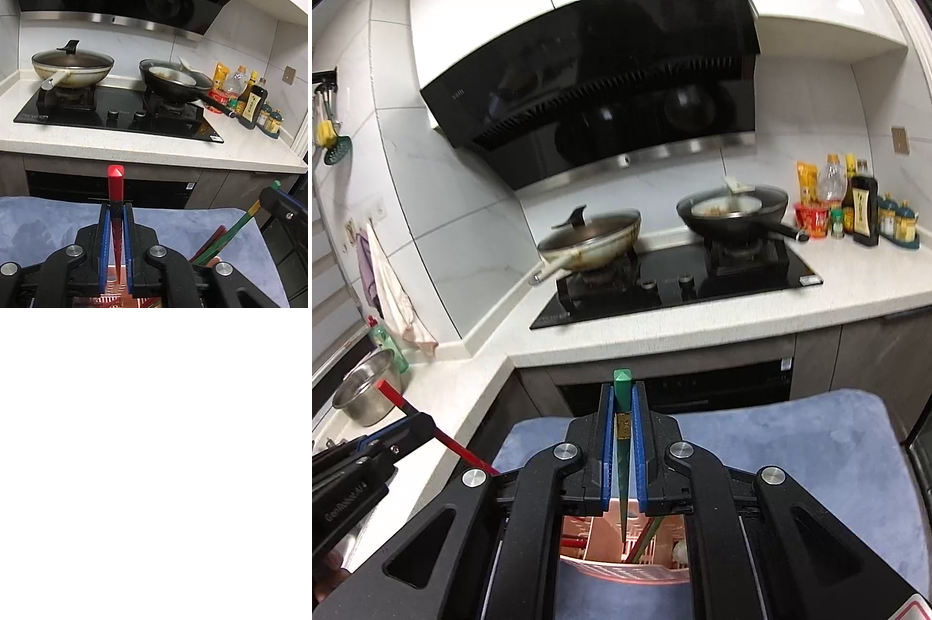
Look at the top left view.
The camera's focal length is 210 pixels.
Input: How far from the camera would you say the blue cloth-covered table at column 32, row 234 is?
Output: Looks like 14.3 inches.
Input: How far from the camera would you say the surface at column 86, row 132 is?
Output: Looks like 24.6 inches.
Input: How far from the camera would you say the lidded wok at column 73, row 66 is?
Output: Looks like 24.8 inches.
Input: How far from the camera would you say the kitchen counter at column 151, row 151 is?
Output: Looks like 24.7 inches.
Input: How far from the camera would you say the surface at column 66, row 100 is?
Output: Looks like 28.9 inches.
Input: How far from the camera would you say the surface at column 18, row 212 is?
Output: Looks like 15.3 inches.
